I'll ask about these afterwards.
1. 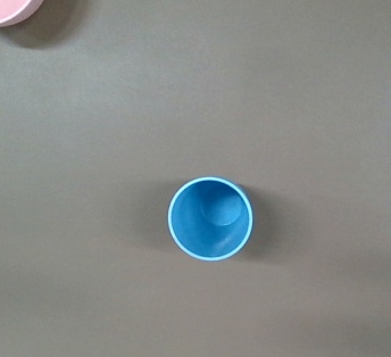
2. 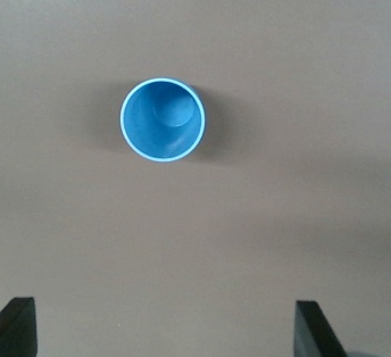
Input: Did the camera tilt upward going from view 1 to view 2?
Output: no
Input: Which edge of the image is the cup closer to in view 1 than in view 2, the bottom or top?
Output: bottom
